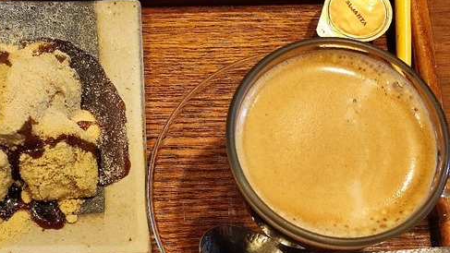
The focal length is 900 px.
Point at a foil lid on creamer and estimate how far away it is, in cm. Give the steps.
Location: (355, 12)
Edge pixels: (320, 18), (392, 7)
Size in pixels = sqrt((392 - 320)^2 + (18 - 7)^2) = 73 px
Actual size: about 3.7 cm
Distance = focal length * actual size / size in pixels = 900 * 3.7 / 73 = 45.6 cm
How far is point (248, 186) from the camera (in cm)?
37.5
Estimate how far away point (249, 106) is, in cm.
39.5
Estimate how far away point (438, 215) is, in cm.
42.7
